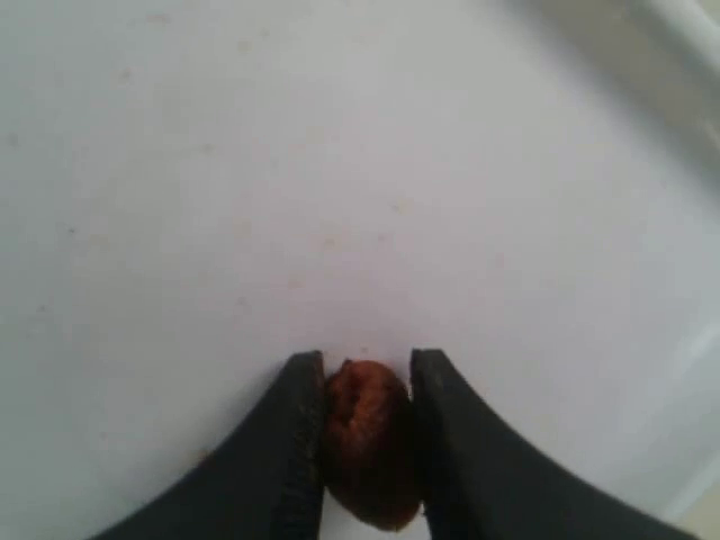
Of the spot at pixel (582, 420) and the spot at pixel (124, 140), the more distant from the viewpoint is the spot at pixel (582, 420).
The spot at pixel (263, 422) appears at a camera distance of 87 millimetres.
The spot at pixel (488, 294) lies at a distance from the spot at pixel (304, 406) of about 54 millimetres.
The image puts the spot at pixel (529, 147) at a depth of 119 millimetres.
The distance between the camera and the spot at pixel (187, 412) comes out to 125 millimetres.
